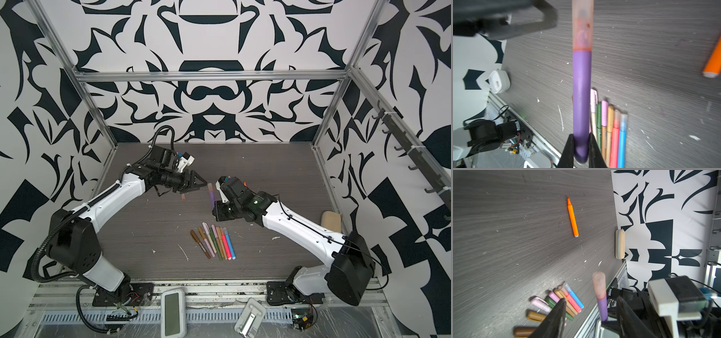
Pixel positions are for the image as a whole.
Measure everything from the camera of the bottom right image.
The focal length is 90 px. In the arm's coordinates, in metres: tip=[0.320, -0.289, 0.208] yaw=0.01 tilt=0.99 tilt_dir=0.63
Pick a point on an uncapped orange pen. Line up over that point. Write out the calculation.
Uncapped orange pen: at (572, 217)
Spot straight below the gripper: (523, 276)
Offset right in the picture ≈ 0.132 m
Offset up in the picture ≈ 0.160 m
Picture right, in the arm's axes = (cos(yaw), sin(yaw)) = (cos(0.01), sin(0.01)) = (1.000, 0.010)
Picture up, in the arm's axes = (-sin(yaw), cos(yaw)) = (-0.010, 1.000)
Move = offset right * picture right + offset up * picture up = 0.132 * (1.000, 0.010) + 0.160 * (-0.010, 1.000) = (0.130, 0.161) m
Goal = tip + move = (0.320, -0.289) + (0.130, 0.161) = (0.450, -0.128) m
Length of the move = sqrt(0.130^2 + 0.161^2) = 0.207 m
Lined up to begin with (within 0.02 m)? 0.207 >= 0.02, so no
